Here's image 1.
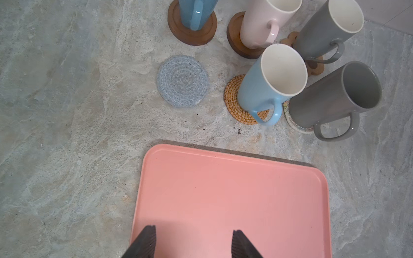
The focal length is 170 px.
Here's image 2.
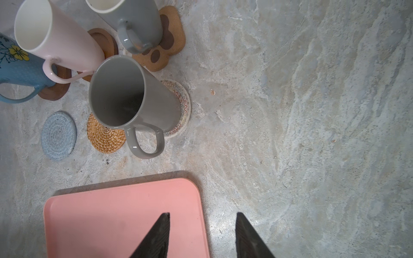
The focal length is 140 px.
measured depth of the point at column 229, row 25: 0.260 metres
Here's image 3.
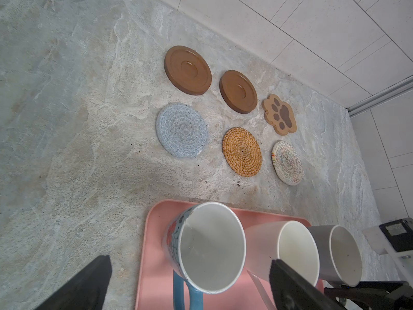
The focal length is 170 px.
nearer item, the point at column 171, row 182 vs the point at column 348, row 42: The point at column 171, row 182
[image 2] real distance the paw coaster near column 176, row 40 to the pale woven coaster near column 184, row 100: 0.111 metres
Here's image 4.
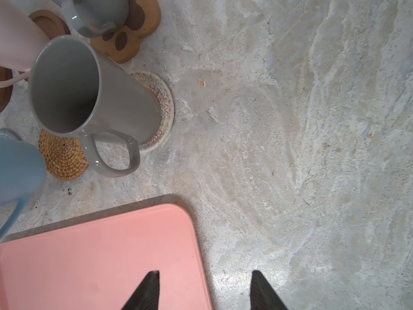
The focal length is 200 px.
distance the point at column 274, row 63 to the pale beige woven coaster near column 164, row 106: 0.147 metres
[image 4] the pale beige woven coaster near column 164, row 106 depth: 0.275 metres
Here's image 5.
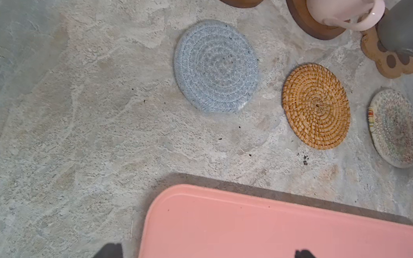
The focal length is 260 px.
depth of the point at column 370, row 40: 0.398 metres
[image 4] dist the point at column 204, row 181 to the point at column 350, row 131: 0.177 metres
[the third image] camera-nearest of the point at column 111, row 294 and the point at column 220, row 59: The point at column 111, row 294
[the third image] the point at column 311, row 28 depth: 0.530 metres
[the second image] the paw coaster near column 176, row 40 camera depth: 0.276 metres
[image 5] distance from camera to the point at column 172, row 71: 0.285 metres
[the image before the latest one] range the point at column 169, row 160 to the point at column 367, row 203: 0.238 metres
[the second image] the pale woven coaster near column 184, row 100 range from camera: 0.270 metres
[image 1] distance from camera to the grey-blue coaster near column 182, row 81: 0.338 metres
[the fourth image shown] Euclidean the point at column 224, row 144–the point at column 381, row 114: 0.171 metres
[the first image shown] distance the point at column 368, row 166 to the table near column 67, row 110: 0.659 metres
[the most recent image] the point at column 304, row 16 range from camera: 0.353 metres
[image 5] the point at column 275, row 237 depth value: 0.293 metres
